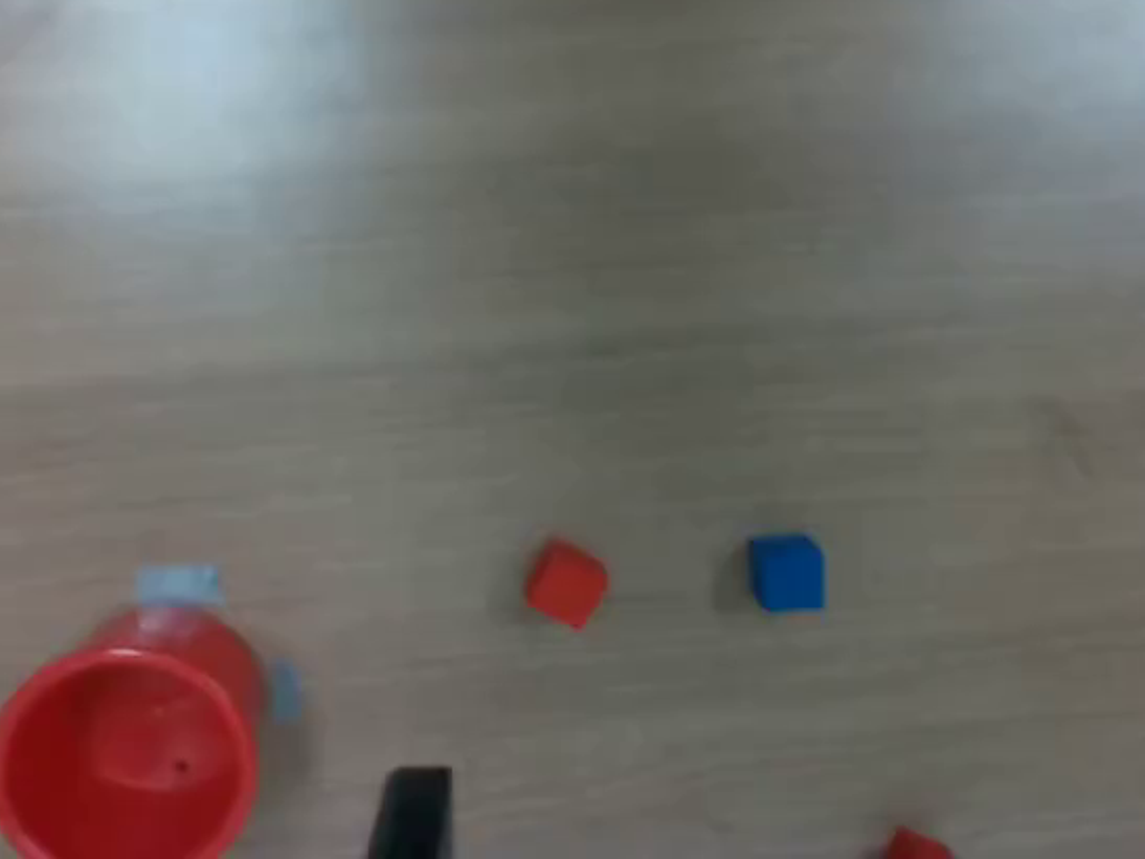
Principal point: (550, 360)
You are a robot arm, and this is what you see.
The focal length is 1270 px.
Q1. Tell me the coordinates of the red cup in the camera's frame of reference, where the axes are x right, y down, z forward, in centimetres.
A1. (-17.7, 16.2, 53.4)

